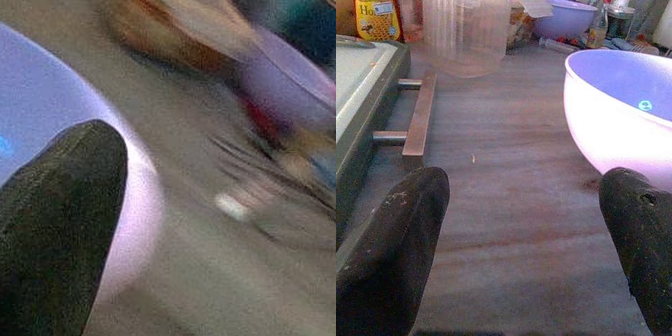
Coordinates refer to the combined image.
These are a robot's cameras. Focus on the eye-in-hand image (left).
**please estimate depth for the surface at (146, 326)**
~8.9 inches

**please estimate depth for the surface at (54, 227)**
~2.9 inches

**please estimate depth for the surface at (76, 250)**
~3.2 inches

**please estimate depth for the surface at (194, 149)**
~15.0 inches

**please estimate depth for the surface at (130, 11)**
~16.7 inches

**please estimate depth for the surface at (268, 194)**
~15.4 inches

